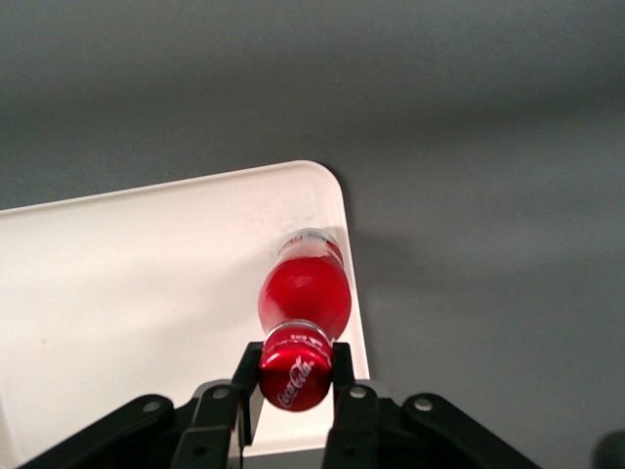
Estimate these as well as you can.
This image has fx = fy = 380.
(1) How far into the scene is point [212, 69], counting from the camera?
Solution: 31.3 centimeters
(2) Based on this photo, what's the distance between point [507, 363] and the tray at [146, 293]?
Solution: 32.8 centimeters
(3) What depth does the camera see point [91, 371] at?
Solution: 34.5 centimeters
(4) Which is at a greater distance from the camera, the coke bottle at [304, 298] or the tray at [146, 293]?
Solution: the tray
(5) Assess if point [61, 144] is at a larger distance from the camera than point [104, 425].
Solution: yes
